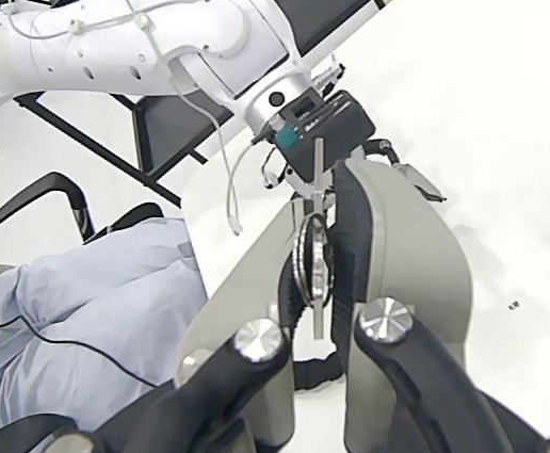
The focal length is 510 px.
Question: what's the gap in depth from point 278,306 to point 99,107
Give it in millimetres.
Answer: 2672 millimeters

Question: Report the depth value at point 415,141. Give it in millimetres.
Answer: 579 millimeters

Question: Who's farther from the camera here, point 205,29 or point 106,174?
Answer: point 106,174

Question: the depth at point 512,267 (millimetres)?
Answer: 447 millimeters

Question: From this vantage point, how far off is point 125,68 (millimetres)?
Answer: 480 millimeters

Question: What's the length of the vector from point 106,174 to point 99,107 (millimetres)?
Answer: 551 millimeters

